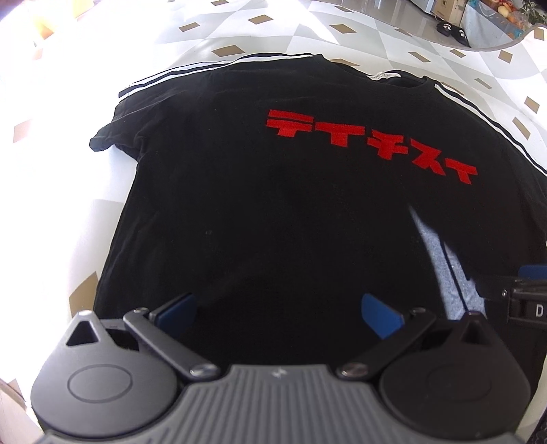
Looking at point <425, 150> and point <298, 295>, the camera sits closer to point <298, 295>.
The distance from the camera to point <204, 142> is 199 mm.
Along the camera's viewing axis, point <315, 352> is 144 mm out.
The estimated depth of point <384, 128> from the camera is 213 mm.
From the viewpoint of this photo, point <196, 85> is 234 mm away.
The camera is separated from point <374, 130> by 211 mm.
